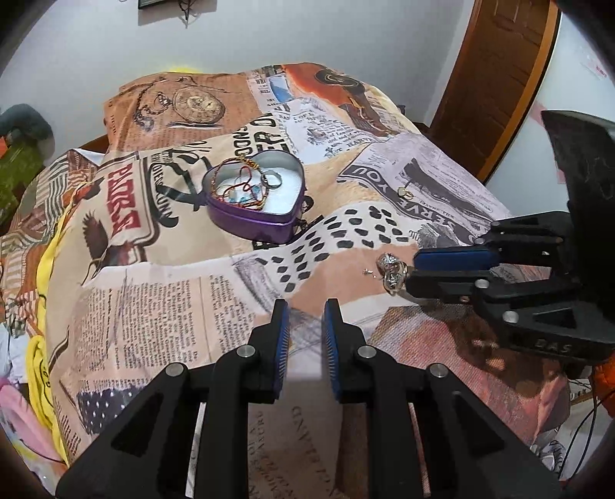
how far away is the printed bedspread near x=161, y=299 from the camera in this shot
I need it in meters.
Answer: Around 0.150 m.
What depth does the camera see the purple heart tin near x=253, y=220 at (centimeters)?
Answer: Around 19.1 cm.
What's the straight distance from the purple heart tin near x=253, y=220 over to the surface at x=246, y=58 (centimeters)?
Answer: Around 133.9 cm.
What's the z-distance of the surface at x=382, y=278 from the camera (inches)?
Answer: Around 6.0 in.
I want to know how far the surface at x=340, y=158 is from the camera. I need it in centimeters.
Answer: Around 27.2 cm.
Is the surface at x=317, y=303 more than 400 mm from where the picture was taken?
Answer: No.
